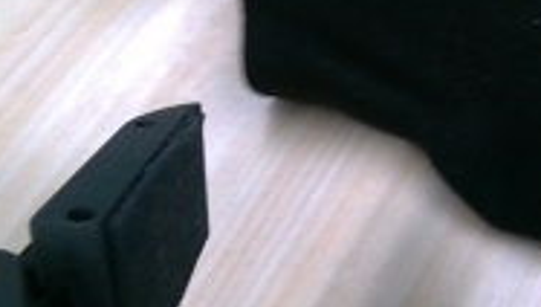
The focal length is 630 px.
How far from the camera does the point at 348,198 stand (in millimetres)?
154

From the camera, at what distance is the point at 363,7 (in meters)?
0.142

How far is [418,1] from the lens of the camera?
0.138 m

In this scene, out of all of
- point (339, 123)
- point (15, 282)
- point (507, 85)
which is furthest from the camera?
point (339, 123)

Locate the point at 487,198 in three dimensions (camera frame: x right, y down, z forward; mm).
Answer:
(52, 11, 146)

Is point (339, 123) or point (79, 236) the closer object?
point (79, 236)

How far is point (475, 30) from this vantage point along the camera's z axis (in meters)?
0.137

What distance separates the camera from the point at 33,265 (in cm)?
7.4

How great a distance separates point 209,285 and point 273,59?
0.055 meters

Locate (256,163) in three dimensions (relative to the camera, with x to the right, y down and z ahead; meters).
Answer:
(-0.003, 0.003, 0.159)

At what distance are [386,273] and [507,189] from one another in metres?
0.035

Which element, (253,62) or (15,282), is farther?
(253,62)

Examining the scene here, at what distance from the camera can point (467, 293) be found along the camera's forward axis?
0.143m

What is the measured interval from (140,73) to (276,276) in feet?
0.209

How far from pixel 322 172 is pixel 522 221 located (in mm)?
50

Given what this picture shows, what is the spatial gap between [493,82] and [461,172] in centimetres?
2.3

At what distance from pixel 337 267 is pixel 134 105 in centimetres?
6.6

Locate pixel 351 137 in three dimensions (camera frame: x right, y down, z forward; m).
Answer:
(0.021, -0.004, 0.158)

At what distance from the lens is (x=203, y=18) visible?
0.568ft

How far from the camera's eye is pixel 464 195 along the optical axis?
14.9cm

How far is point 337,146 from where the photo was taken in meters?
0.158

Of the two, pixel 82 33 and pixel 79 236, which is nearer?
pixel 79 236

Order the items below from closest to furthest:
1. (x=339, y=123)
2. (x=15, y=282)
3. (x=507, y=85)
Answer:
(x=15, y=282), (x=507, y=85), (x=339, y=123)
